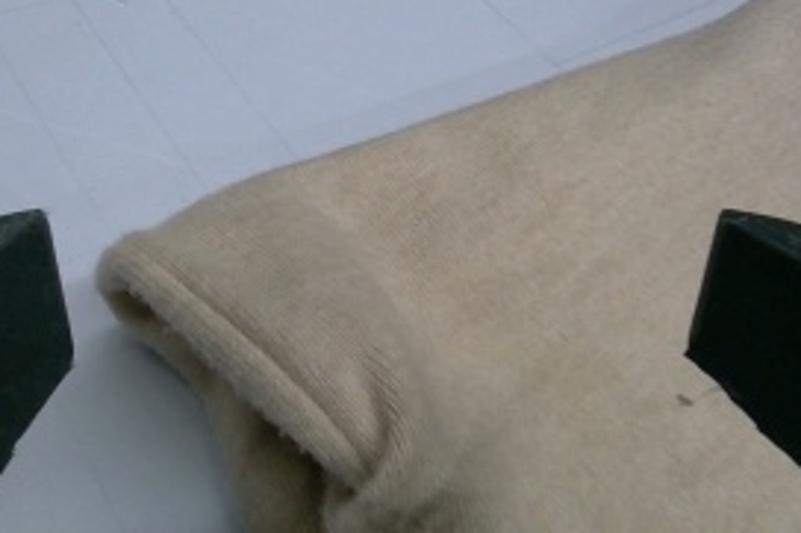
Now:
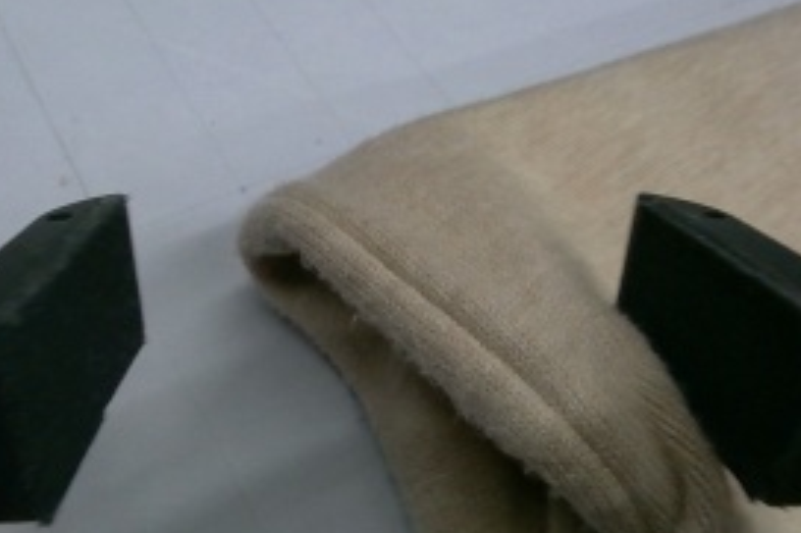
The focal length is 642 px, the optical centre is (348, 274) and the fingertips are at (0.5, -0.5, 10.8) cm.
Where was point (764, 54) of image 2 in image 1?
[540, 111]
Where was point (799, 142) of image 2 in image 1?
[558, 181]
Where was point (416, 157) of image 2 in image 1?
[237, 207]
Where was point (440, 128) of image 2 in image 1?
[264, 183]
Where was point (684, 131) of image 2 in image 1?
[468, 176]
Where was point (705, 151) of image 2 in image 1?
[483, 192]
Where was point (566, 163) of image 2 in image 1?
[371, 207]
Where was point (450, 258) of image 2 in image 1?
[240, 281]
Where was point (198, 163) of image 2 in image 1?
[79, 222]
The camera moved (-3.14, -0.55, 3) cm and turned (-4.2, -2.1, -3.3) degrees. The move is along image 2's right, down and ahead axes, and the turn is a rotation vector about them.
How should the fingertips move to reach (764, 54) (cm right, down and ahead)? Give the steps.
In image 1: (540, 111)
Lens distortion: small
Without the rotation = (540, 111) rotated by (4.2, 2.1, 3.3) degrees = (581, 70)
Parallax in x = 581 - 764 = -183 px
Pixels from centre = 581 - 348 = 233 px
Depth = (focal length * move right - pixels from centre * move ahead) / parallax = (642 * (-3.14) - 233 * 3) / (-183) = (-2015.88 - 699) / (-183) = -2714.88 / (-183) = 14.8 cm
Right of the camera ~ 9.7 cm
Down from the camera ~ -5.2 cm
Offset = (right, down, depth) - fingertips = (9.7, -5.2, 14.8) - (0.5, -0.5, 10.8) = (9.2, -4.7, 4.0) cm
Would the fingertips close on that exact spot? no
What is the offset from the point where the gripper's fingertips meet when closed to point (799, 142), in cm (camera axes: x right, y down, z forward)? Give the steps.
In image 1: (558, 181)
Lens distortion: small
Without the rotation = (558, 181) rotated by (4.2, 2.1, 3.3) degrees = (594, 144)
Parallax in x = 594 - 799 = -205 px
Pixels from centre = 594 - 348 = 246 px
Depth = (focal length * move right - pixels from centre * move ahead) / parallax = (642 * (-3.14) - 246 * 3) / (-205) = (-2015.88 - 738) / (-205) = -2753.88 / (-205) = 13.4 cm
Right of the camera = (x - centre x) * depth / focal length = (799 - 348) * 13.4 / 642 = 9.4 cm
Down from the camera = (y - centre y) * depth / focal length = (142 - 274) * 13.4 / 642 = -2.8 cm
Offset = (right, down, depth) - fingertips = (9.4, -2.8, 13.4) - (0.5, -0.5, 10.8) = (8.9, -2.3, 2.6) cm
Would the fingertips close on that exact spot? no
